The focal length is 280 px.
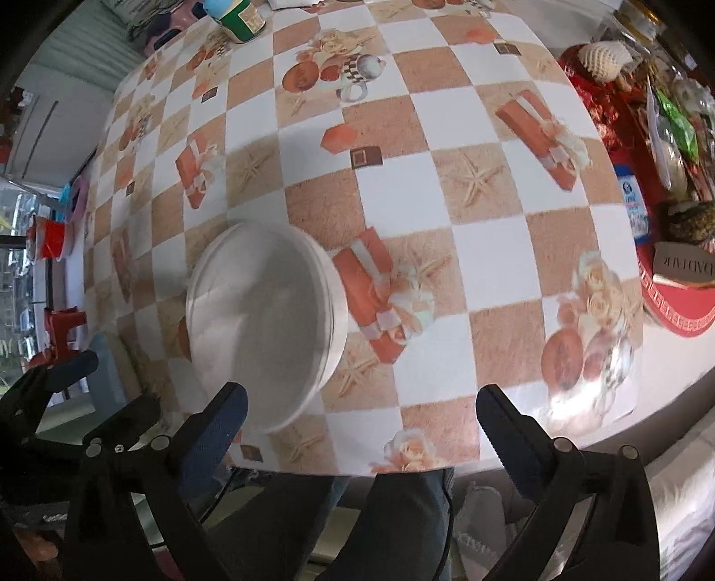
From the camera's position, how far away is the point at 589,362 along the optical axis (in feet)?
0.528

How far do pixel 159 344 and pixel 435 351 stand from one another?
0.286 m

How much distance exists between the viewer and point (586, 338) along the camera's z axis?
16.1 cm

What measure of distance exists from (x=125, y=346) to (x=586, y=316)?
0.505 m

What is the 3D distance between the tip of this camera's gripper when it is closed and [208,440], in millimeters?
77

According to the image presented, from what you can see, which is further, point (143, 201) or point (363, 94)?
point (143, 201)

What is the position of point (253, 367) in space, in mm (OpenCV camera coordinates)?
(-76, 46, 187)

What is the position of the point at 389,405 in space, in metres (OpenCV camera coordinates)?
(0.024, 0.077, 0.200)

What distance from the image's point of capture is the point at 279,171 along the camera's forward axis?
208 mm

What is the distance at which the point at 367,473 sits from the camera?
0.204 metres

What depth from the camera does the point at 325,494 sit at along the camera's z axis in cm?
36.6

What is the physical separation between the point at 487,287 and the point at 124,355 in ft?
1.296

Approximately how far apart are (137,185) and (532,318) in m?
0.460

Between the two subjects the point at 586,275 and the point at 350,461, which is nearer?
the point at 586,275

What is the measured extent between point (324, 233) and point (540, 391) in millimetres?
209

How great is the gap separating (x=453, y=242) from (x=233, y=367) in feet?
0.597

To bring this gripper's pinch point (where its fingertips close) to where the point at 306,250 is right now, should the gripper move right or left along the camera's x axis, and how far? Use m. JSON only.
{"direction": "left", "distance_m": 0.027}

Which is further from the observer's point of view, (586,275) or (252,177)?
(252,177)

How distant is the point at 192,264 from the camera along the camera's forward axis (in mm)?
233

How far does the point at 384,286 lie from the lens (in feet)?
0.646

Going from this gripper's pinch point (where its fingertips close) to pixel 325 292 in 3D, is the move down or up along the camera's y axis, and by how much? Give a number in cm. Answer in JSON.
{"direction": "up", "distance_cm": 4.2}

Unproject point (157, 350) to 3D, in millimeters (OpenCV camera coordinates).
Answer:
(-229, 53, 252)

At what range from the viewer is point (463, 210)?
0.181m

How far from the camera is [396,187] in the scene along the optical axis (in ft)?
0.624

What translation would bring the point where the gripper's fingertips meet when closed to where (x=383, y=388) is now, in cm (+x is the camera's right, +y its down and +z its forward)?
(1.8, 2.7, 7.1)
